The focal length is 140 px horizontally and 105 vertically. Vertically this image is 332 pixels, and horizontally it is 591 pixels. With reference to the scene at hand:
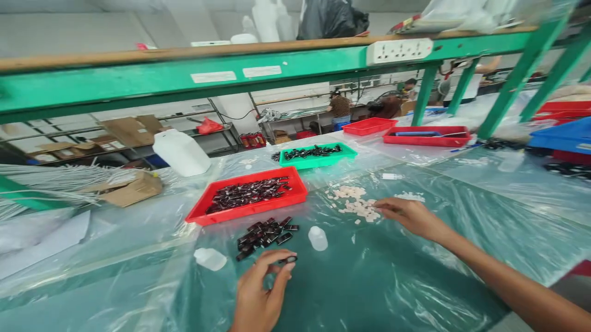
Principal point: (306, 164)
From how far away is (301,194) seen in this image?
484mm

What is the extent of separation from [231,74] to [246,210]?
472 millimetres

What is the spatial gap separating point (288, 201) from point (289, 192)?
7.2 centimetres

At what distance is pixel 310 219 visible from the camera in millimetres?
415

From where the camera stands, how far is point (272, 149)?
3.429ft

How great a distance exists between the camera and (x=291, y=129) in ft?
12.594

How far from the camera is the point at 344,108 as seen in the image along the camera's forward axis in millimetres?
2576

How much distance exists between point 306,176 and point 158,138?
2.364 feet

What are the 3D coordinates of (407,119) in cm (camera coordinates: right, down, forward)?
(79.8, -47.1, 113.6)

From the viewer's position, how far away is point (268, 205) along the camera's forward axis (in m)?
0.474

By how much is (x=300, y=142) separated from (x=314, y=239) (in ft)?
2.968

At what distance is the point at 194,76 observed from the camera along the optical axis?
0.859 feet

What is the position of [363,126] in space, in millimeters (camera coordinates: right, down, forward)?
(445, -403, 1136)

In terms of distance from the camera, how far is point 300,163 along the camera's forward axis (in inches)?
28.04

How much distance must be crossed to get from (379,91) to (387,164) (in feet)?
11.485

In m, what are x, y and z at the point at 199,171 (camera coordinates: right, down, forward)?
(-0.609, 0.052, 0.821)

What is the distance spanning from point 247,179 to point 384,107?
1594 mm

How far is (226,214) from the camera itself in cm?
45.8
